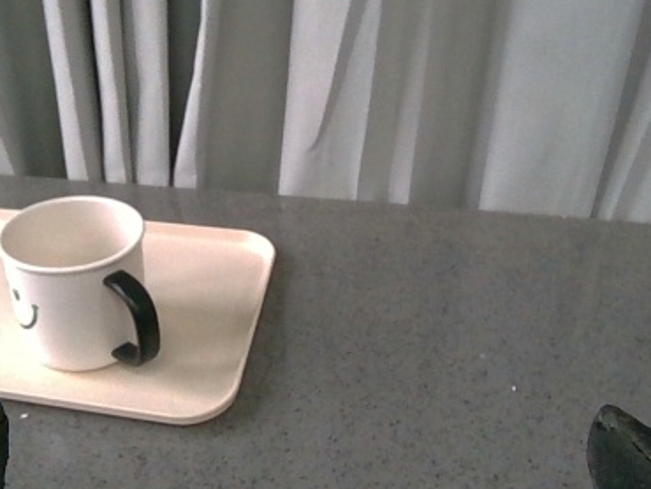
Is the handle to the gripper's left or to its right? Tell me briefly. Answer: Left.
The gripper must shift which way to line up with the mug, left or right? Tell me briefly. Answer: The answer is left.
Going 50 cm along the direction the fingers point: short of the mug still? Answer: no
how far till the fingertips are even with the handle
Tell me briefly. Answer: 27.4 cm or so.
